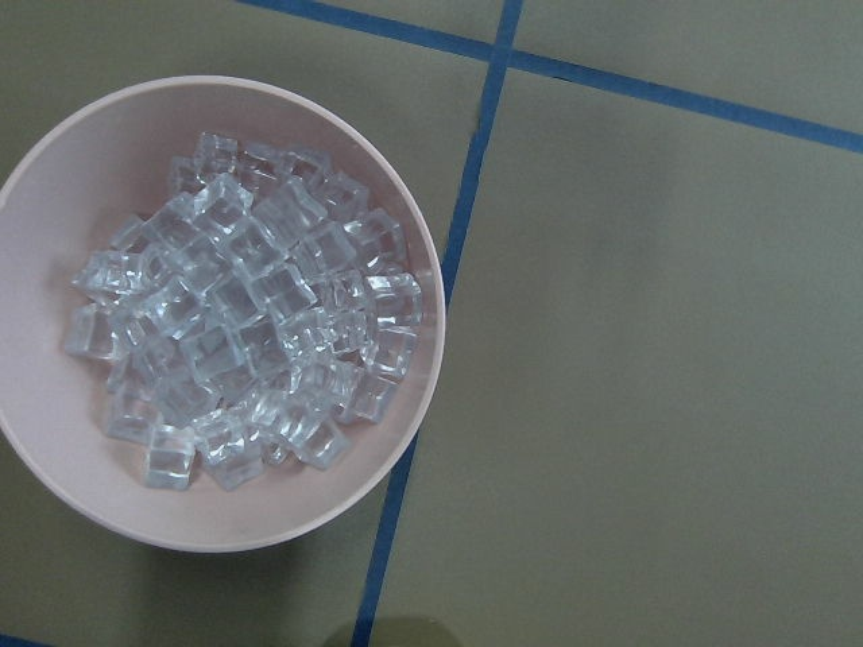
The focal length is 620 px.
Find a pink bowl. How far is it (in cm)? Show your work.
Pixel: (97, 169)
Opposite edges: (222, 77), (222, 550)
Apparent size = 550 - 77 = 473 px
Physical size ~ 19.9 cm
Depth = focal length * physical size / apparent size = 620 * 19.9 / 473 = 26.1 cm
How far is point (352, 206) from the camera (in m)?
0.304
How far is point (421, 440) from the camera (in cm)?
36.2
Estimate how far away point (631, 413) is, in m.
0.362
